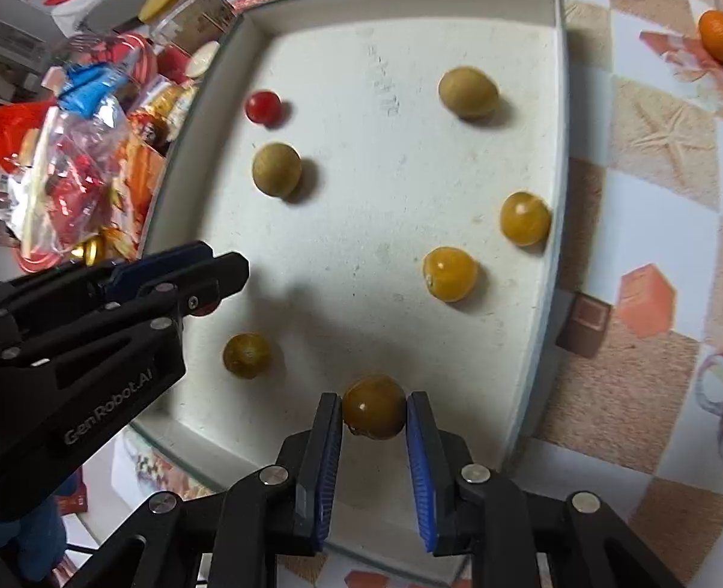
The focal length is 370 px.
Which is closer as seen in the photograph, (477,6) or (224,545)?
(224,545)

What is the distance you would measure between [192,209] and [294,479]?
19.5 cm

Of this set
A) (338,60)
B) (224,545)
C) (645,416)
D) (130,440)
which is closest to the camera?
(224,545)

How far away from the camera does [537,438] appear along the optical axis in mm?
136

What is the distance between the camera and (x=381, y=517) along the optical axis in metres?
0.154

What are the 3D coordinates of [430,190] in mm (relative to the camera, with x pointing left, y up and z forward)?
(-32, 48, 163)

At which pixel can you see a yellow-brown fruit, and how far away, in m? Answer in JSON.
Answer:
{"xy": [373, 406], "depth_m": 0.114}

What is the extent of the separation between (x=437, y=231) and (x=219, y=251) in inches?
4.97

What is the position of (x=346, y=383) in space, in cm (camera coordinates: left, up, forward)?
(0.7, -4.1, 16.7)

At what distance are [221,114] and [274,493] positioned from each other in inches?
9.18

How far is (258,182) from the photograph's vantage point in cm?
17.4

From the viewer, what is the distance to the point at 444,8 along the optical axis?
0.167 m

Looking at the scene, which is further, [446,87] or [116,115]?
[116,115]

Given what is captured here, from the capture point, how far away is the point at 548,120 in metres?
0.147

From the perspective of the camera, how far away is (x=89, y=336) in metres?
0.088

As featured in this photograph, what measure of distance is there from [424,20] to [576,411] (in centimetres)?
22.8

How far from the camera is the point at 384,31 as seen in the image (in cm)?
18.7

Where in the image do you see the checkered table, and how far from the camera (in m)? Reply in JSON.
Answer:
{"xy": [669, 238], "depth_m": 0.122}

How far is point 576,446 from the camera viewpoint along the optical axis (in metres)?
0.129
